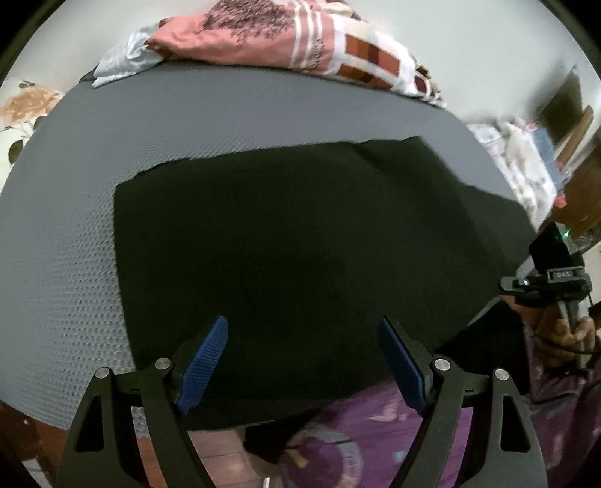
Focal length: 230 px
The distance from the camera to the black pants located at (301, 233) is 15.2 cm.
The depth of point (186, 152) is 20.4 cm.
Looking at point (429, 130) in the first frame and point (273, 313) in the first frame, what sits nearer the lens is point (273, 313) in the first frame.
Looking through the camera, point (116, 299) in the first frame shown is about 13.0 cm away.
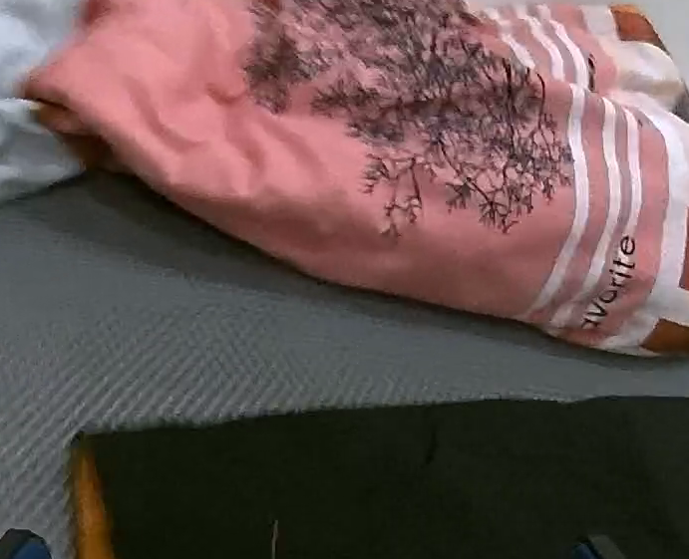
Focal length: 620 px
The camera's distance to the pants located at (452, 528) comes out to 22.9 cm.
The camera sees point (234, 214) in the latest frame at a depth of 29.2 cm.
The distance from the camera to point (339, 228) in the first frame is 16.1 cm.
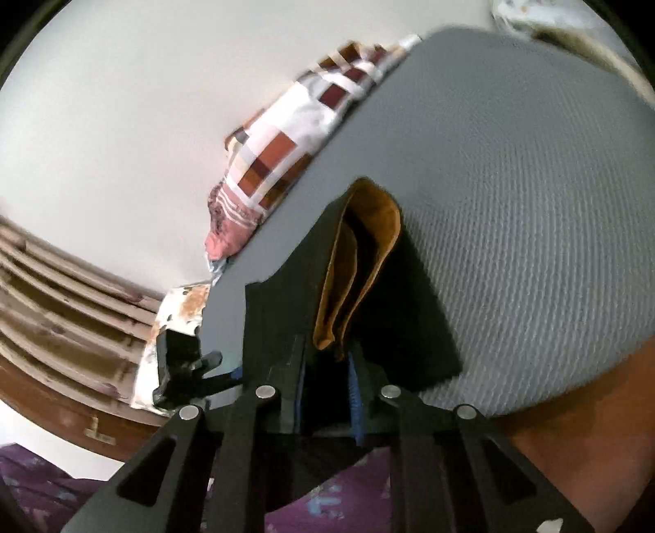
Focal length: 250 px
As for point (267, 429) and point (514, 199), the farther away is point (514, 199).
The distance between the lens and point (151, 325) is 110.3 cm.
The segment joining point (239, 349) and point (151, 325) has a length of 100.4 cm.
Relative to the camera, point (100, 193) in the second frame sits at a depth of 32.0 cm.
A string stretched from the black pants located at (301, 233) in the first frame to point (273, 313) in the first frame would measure 5.5 cm.
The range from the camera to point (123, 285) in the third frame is 105.8 cm.
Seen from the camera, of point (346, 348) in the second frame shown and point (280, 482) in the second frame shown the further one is point (346, 348) in the second frame shown.
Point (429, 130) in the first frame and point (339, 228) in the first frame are 44.7 cm apart.
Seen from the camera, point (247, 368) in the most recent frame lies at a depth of 34.5 cm.
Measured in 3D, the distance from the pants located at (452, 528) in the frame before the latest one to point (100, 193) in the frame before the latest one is 24.9 cm.
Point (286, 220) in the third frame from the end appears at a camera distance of 15.3 cm.
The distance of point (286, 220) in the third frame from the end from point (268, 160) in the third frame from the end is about 5.4 cm.
